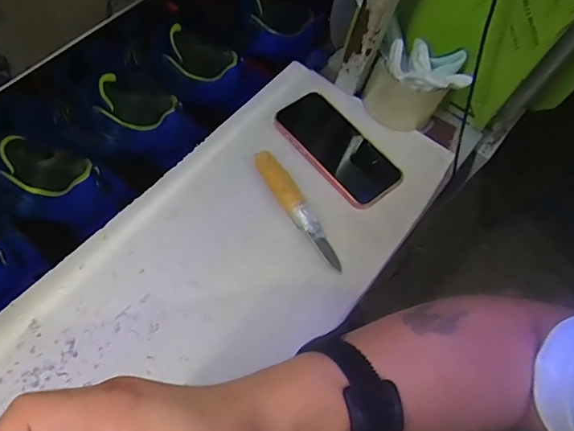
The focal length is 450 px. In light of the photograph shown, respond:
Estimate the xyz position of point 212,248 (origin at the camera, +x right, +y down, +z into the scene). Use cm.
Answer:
(-8.5, 3.8, 50.2)

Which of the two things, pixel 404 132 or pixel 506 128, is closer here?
pixel 404 132

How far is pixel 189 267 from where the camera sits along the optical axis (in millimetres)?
487

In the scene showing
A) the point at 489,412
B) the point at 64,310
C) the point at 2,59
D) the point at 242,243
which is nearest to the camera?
the point at 489,412

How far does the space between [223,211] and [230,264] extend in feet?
0.220

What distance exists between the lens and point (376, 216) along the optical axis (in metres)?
0.545

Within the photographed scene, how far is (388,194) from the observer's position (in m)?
0.564

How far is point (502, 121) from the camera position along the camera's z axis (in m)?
0.704

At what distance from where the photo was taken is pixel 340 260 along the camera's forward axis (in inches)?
20.06

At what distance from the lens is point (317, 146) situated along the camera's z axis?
918 millimetres

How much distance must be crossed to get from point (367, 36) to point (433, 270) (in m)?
1.087

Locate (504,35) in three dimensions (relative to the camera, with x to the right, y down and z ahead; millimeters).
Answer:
(250, -210, 557)

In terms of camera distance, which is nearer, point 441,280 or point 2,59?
point 2,59

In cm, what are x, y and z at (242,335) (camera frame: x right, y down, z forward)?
(-4.7, 12.2, 45.7)

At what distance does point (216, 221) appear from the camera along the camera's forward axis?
51.9 centimetres

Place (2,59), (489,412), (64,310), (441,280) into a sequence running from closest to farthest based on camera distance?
1. (489,412)
2. (64,310)
3. (2,59)
4. (441,280)

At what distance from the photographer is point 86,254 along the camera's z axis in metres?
0.466

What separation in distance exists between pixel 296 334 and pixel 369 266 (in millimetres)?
109

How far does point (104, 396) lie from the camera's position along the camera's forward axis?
0.204 meters

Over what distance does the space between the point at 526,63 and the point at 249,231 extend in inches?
15.61

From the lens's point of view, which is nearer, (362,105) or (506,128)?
(362,105)

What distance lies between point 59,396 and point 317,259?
33.6cm

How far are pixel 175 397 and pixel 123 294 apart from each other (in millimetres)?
259
